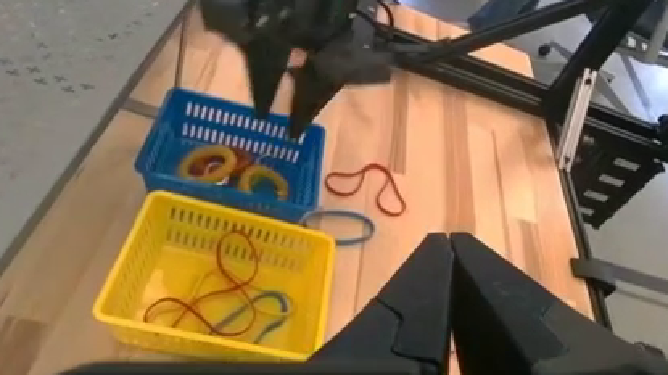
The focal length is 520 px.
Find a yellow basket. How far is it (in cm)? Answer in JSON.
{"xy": [164, 267], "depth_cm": 42.5}
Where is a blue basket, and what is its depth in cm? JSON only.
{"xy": [200, 119], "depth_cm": 51.3}
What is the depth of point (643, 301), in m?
1.957
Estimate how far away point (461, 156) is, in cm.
68.6
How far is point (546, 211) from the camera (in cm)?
67.5
